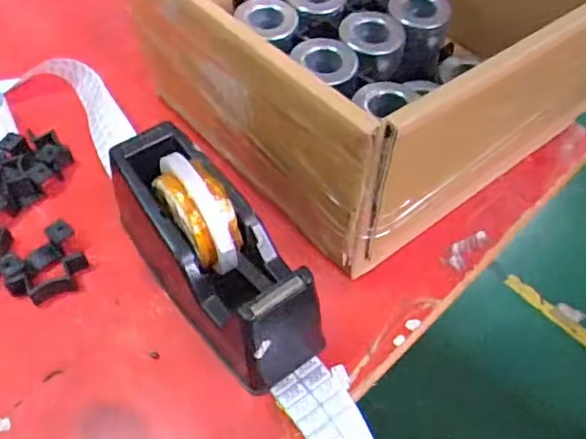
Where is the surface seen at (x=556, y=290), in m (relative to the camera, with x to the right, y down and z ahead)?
(0.680, 0.184, 1.520)

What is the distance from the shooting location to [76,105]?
1.965ft

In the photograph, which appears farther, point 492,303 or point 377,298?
point 492,303

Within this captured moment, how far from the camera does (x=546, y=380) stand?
4.698 ft

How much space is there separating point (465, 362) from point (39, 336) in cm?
123.6

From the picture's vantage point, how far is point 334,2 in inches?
22.72

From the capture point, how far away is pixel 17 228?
51.7 cm

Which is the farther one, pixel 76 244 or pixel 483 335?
pixel 483 335

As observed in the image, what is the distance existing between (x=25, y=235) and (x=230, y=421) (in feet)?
0.816

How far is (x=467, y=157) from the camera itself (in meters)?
0.446

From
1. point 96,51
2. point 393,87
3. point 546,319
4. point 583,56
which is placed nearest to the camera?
point 583,56

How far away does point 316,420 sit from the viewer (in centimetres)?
41.5

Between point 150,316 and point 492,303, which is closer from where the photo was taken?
point 150,316

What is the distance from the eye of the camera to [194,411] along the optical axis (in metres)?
0.423

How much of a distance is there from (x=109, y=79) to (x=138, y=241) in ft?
0.760

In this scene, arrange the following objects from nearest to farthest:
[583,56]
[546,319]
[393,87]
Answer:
[583,56]
[393,87]
[546,319]

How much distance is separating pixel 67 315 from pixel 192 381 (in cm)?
11.5

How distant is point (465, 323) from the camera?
57.60 inches

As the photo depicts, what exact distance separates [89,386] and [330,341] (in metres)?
0.181

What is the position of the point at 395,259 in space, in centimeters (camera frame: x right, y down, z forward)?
(8.6, 3.4, 49.3)

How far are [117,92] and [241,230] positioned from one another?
28.3 cm

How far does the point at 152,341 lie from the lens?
45.3cm

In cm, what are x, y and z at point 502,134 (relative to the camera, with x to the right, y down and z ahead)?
(16.1, -6.5, 45.4)
